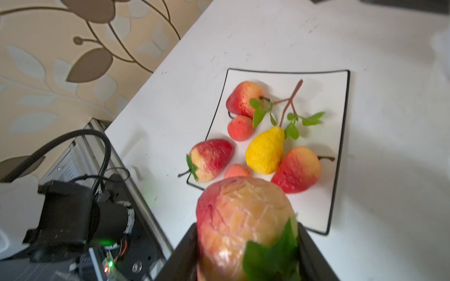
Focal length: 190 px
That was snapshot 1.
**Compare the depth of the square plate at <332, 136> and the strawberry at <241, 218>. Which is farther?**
the square plate

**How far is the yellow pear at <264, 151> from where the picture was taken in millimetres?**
approximately 242 millimeters

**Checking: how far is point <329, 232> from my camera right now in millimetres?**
approximately 228 millimeters

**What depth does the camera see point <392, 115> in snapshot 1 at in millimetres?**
approximately 230 millimeters

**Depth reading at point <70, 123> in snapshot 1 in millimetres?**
approximately 536 millimeters

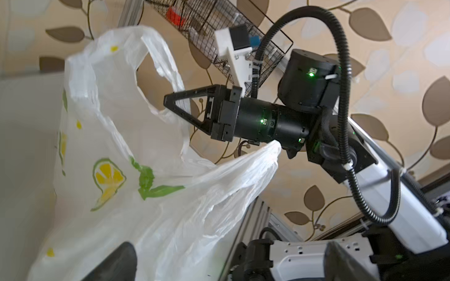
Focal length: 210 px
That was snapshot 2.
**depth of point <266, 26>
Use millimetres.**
approximately 575 millimeters

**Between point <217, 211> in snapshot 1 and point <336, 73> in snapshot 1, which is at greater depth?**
point <336, 73> in snapshot 1

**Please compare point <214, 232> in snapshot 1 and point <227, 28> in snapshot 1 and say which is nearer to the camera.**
point <214, 232> in snapshot 1

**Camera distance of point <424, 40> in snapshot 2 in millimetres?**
approximately 459 millimeters

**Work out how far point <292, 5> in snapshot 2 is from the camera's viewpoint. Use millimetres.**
approximately 534 millimeters

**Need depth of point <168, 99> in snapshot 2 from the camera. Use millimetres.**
approximately 289 millimeters

